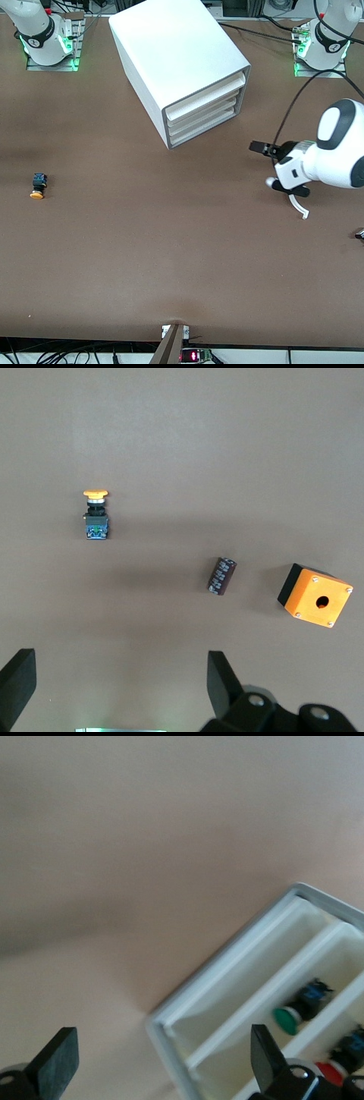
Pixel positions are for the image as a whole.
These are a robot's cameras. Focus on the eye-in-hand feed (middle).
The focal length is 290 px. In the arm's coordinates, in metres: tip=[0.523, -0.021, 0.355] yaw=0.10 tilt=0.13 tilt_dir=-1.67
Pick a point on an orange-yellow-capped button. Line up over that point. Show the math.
Orange-yellow-capped button: pixel (97, 514)
Spot straight below the gripper: (140, 537)
Offset right in the image ≈ -0.069 m
Offset up in the image ≈ 0.042 m
Image right, in the arm's axes = (cos(yaw), sin(yaw)) = (cos(0.10), sin(0.10)) = (0.995, 0.100)
Image up, in the arm's axes = (-sin(yaw), cos(yaw)) = (-0.100, 0.995)
Move = offset right * image right + offset up * image up = -0.069 * (0.995, 0.100) + 0.042 * (-0.100, 0.995) = (-0.073, 0.035) m
Target = tip + move = (0.523, -0.021) + (-0.073, 0.035) = (0.450, 0.014) m
Distance to move = sqrt((-0.073)^2 + 0.035^2) = 0.081 m
Lined up already (within 0.02 m)? 0.081 >= 0.02, so no
